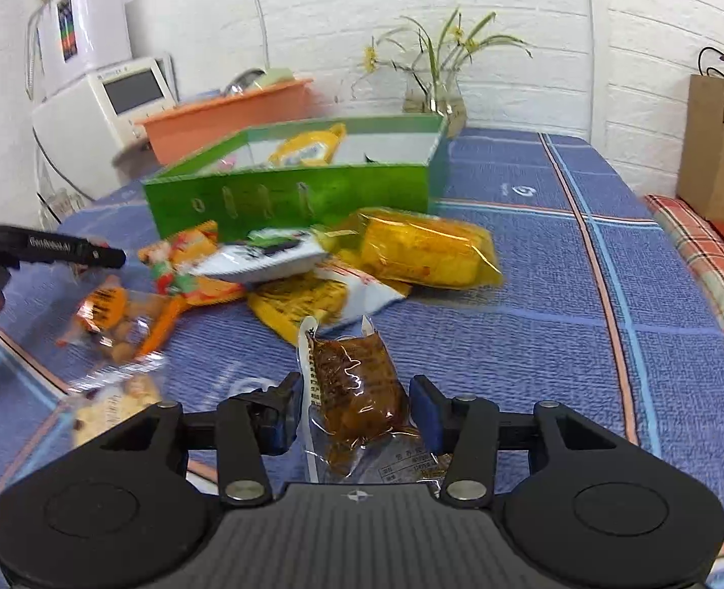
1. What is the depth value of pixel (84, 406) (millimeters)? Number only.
166
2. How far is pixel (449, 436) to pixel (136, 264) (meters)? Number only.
0.353
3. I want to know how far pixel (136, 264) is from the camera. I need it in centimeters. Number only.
33.0
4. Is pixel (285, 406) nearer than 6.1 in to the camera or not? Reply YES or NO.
YES
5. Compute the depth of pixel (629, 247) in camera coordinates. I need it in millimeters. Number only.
263
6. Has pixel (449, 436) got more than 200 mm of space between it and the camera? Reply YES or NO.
NO
